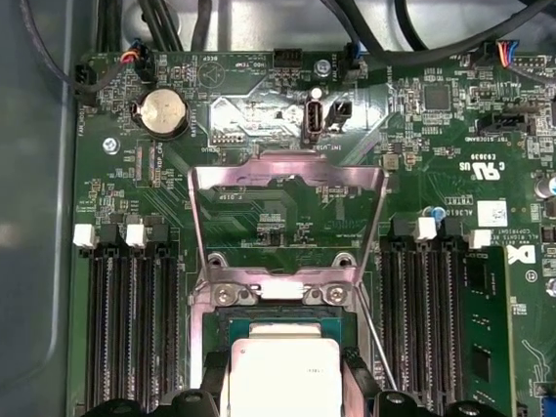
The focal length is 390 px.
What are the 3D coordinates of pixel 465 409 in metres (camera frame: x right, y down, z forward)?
(0.050, 0.053, 0.104)

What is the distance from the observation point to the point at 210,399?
0.339 ft

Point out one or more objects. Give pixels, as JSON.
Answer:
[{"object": "cpu cover", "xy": [289, 165]}]

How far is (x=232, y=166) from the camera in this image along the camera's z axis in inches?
6.27

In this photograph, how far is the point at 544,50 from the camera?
0.193 meters

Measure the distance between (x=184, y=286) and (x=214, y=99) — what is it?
84 mm

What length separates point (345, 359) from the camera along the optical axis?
14.6cm

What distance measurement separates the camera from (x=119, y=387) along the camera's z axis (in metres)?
0.158

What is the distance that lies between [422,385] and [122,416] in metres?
0.122

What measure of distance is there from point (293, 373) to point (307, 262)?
0.148 feet

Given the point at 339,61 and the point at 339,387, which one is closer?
the point at 339,387

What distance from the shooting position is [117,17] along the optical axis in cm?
19.1

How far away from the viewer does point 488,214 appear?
0.571ft

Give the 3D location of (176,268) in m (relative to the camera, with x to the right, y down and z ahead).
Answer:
(-0.043, 0.025, 0.164)

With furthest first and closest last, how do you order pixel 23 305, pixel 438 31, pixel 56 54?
pixel 438 31
pixel 56 54
pixel 23 305

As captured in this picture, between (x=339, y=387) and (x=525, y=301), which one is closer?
(x=339, y=387)

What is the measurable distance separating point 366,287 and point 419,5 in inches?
5.60

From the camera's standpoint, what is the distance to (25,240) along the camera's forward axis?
0.449ft
